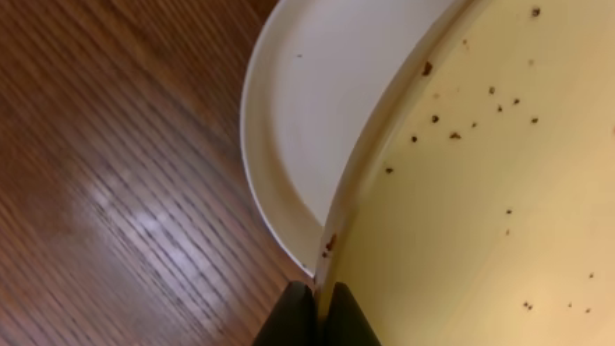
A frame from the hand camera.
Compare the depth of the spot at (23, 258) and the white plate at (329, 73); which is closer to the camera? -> the white plate at (329, 73)
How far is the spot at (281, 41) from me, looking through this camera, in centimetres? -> approx. 20 cm
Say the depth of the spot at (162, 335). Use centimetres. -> approx. 27 cm
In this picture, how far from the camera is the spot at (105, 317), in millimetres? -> approx. 265 mm
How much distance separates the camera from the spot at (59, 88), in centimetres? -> approx. 23 cm
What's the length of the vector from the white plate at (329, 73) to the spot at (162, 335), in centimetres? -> approx. 18 cm
